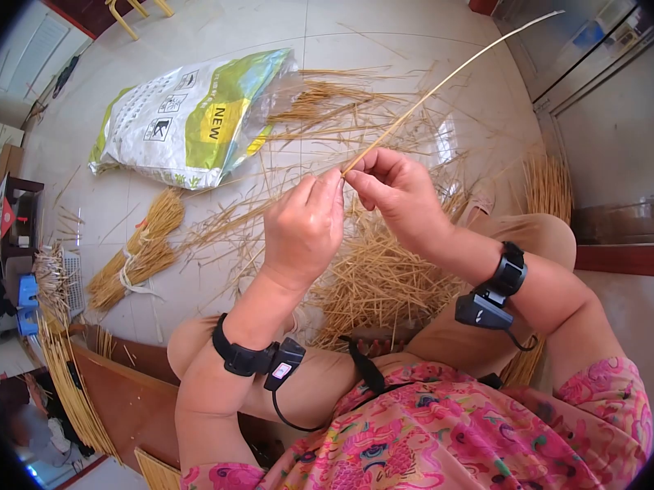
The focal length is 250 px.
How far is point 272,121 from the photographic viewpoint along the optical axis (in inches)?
28.53

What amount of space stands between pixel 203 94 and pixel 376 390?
967 millimetres

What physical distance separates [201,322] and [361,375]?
285 mm

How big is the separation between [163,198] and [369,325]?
2.497 ft

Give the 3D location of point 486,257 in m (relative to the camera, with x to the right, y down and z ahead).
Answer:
(0.157, 0.013, 0.212)

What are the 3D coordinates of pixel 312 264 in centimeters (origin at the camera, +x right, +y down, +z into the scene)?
(-1.3, 1.8, 23.6)

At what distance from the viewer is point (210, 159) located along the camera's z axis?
681mm

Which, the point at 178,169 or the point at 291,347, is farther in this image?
the point at 178,169

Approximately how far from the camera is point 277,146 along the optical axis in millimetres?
735

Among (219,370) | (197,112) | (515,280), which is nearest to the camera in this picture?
(515,280)

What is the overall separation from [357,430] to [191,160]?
31.40 inches

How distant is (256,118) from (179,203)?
37.1 cm

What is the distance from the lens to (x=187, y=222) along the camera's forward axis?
76.8 cm

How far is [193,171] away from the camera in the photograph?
0.68 metres

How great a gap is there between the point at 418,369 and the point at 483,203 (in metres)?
0.48

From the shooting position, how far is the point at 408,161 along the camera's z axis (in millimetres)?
228

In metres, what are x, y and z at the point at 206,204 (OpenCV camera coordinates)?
(-0.402, -0.133, 0.764)

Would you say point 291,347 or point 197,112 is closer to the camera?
point 291,347

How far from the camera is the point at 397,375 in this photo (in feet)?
1.18

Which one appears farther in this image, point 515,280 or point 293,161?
point 293,161

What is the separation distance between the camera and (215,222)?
0.76 m

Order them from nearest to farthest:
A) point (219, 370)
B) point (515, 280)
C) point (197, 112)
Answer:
1. point (515, 280)
2. point (219, 370)
3. point (197, 112)

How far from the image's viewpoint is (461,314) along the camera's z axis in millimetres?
233
